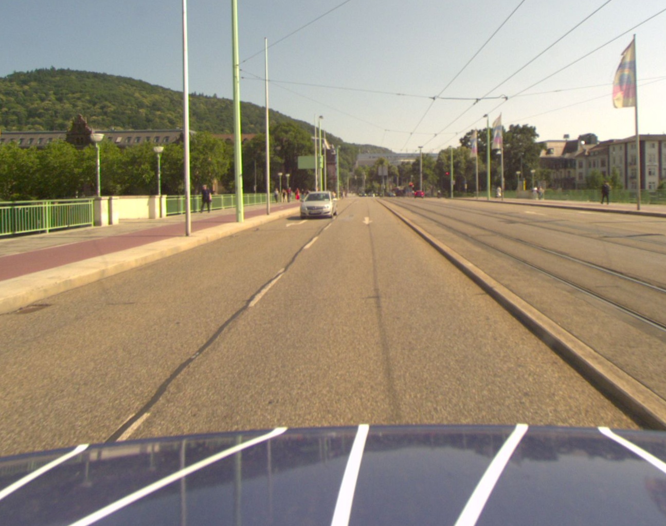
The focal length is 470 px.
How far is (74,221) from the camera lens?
16.9m

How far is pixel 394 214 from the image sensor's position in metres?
27.2

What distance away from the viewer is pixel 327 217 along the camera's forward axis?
87.4 feet

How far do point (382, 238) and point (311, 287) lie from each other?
743 cm

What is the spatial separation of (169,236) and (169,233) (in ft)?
2.78

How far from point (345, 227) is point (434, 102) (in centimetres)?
665

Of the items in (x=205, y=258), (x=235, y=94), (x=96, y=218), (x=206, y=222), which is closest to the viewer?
(x=205, y=258)

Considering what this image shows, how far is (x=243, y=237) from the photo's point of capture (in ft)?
55.9

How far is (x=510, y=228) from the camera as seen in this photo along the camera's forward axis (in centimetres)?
1646

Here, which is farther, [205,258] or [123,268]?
[205,258]

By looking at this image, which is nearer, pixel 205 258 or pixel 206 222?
pixel 205 258

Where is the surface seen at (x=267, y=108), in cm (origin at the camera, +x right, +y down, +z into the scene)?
(-364, -867, 2555)

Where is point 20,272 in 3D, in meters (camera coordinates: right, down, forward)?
(-5.88, 0.11, 9.43)

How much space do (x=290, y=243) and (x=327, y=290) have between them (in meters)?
7.05

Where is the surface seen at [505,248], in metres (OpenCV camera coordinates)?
(4.38, -0.40, 11.64)

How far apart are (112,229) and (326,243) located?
9198mm

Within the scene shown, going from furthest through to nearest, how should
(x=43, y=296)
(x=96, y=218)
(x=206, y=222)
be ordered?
1. (x=206, y=222)
2. (x=96, y=218)
3. (x=43, y=296)

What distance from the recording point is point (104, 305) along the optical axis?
24.9 feet

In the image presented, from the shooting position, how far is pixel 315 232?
59.4 ft

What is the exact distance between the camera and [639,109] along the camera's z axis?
24102mm

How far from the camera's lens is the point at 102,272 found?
9459 mm

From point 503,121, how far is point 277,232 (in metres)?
40.4

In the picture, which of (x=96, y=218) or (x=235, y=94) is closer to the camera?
(x=96, y=218)
